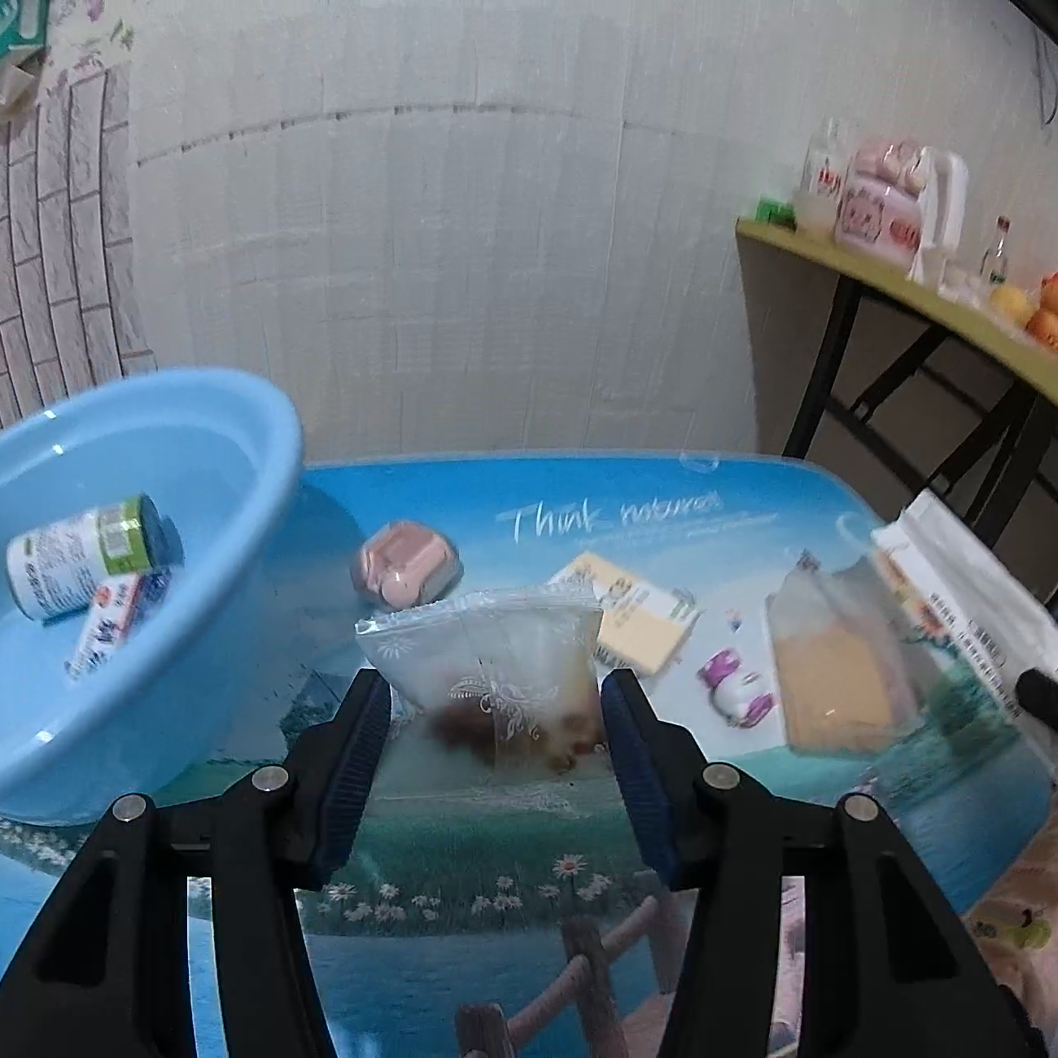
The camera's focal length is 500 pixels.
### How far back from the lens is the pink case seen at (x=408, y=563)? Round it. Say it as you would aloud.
Nine inches

